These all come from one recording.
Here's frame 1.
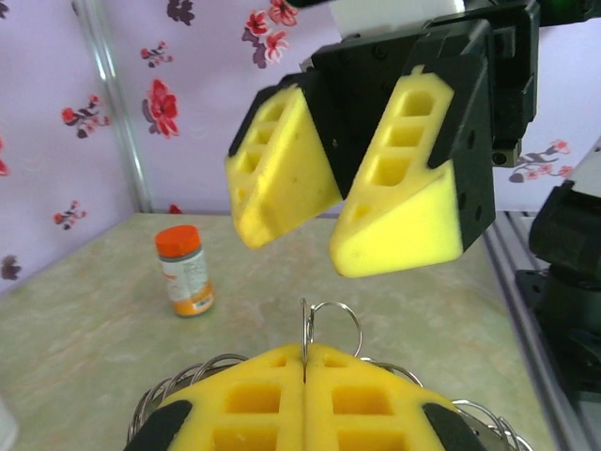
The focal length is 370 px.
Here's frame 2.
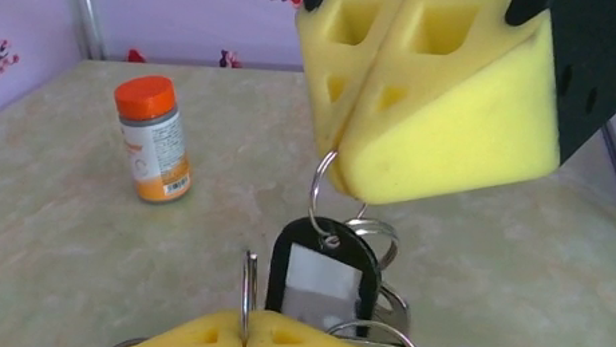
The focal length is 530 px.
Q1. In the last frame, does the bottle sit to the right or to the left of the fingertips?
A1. left

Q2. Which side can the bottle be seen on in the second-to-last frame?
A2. left

